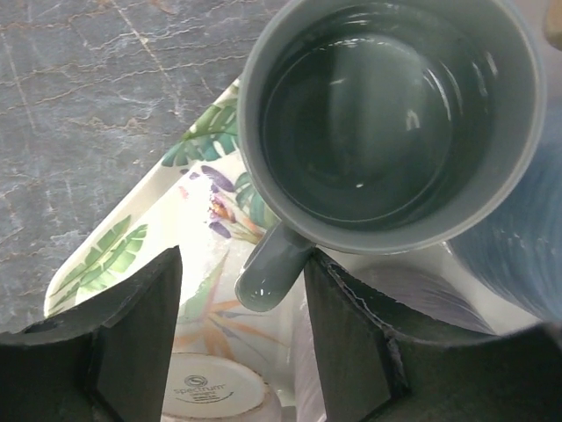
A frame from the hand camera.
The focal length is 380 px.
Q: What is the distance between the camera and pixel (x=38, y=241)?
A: 9.1 in.
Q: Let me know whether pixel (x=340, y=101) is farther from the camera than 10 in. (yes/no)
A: No.
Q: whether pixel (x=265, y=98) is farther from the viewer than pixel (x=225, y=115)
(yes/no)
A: No.
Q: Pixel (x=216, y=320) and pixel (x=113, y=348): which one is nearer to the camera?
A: Pixel (x=113, y=348) is closer.
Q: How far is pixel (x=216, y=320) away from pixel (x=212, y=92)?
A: About 5.2 in, straight-line.
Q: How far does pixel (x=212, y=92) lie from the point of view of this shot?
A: Roughly 8.3 in from the viewpoint.
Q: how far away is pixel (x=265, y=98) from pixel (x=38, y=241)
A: The distance is about 7.5 in.
